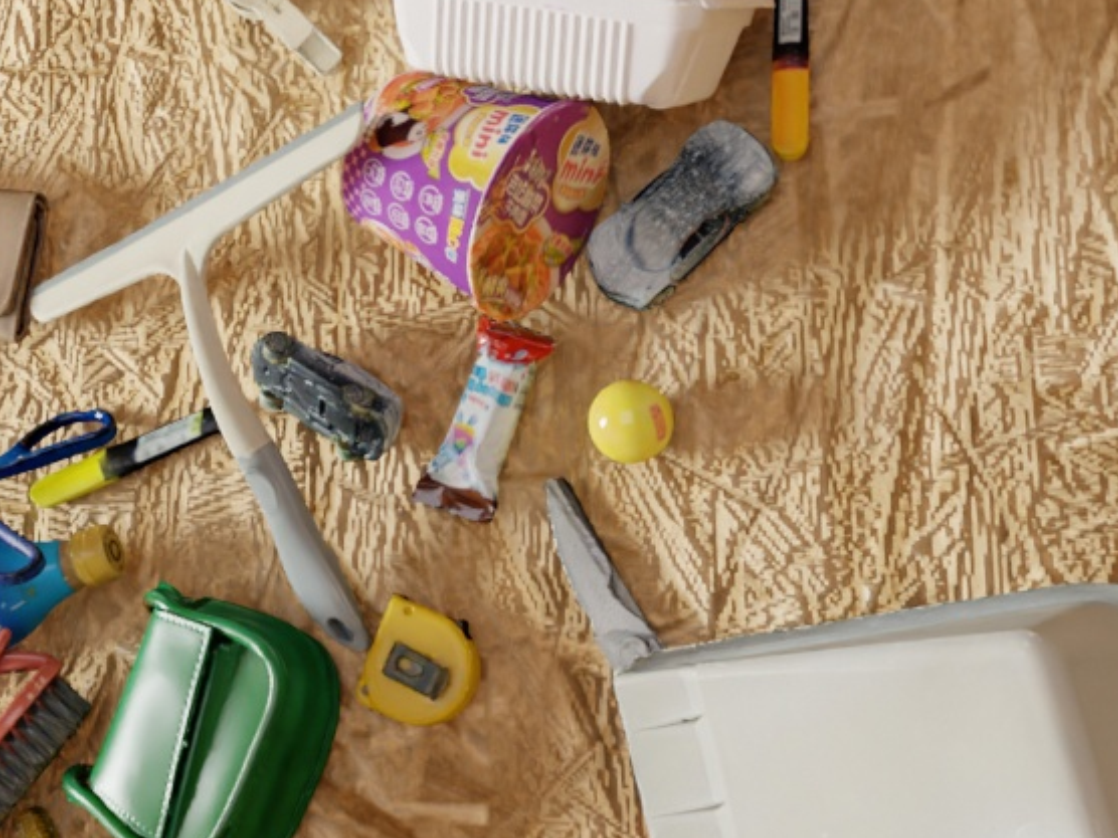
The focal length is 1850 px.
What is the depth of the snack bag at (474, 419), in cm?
91.8
